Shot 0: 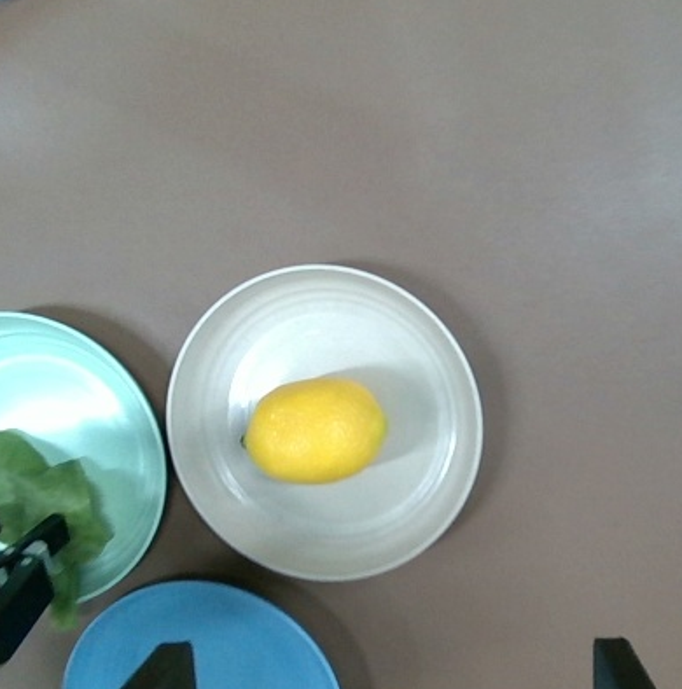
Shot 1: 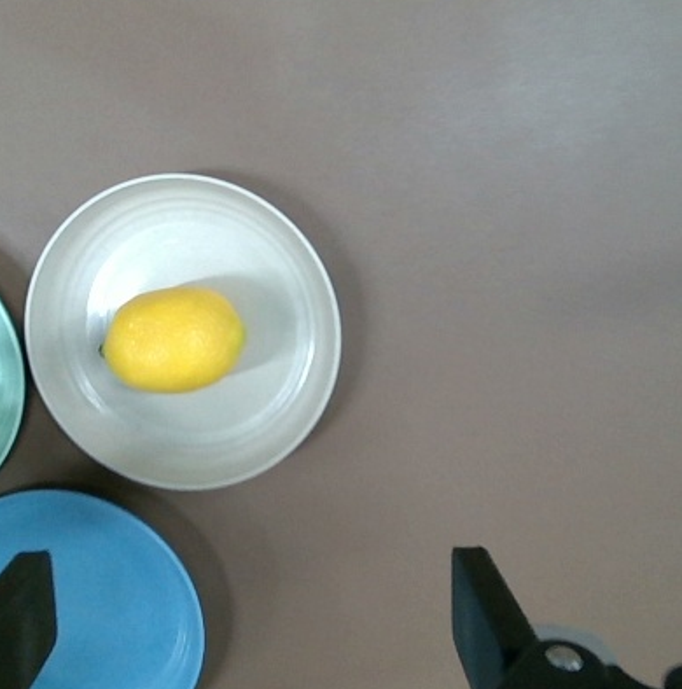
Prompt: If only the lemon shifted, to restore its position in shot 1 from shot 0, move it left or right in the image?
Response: left

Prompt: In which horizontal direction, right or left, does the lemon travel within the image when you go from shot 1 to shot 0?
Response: right

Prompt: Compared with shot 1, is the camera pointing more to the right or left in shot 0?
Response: left

